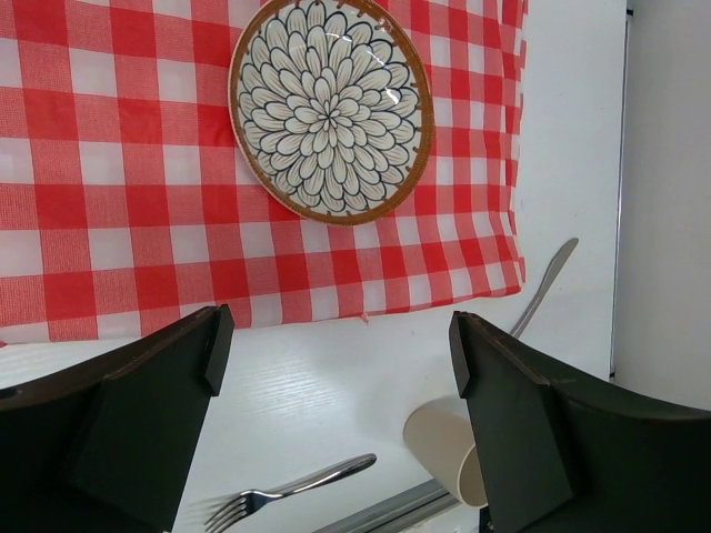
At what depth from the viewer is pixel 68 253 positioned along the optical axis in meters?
0.31

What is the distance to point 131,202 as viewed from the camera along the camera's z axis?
0.33 meters

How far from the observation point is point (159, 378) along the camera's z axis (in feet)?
0.34

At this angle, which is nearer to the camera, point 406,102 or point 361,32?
point 361,32

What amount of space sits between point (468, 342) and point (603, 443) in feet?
0.24

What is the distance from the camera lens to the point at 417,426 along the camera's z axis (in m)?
0.49

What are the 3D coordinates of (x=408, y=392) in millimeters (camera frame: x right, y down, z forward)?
(62, 142, 508)

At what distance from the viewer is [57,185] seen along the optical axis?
308 mm

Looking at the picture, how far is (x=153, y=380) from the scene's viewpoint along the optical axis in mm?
101

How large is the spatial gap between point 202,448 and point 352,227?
0.810 ft

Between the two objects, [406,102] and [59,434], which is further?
[406,102]

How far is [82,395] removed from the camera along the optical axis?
7.7 centimetres

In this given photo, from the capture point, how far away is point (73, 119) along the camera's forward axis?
31.1cm

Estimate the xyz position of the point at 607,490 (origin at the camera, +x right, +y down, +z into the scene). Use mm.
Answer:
(37, 32, 63)

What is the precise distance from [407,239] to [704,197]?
51.3 centimetres

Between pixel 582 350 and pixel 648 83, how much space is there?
0.44 m

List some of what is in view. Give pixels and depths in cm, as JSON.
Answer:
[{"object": "silver utensil handle", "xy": [544, 287], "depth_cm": 61.4}, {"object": "plate", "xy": [330, 109], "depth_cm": 40.7}]

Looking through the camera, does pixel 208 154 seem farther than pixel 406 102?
No
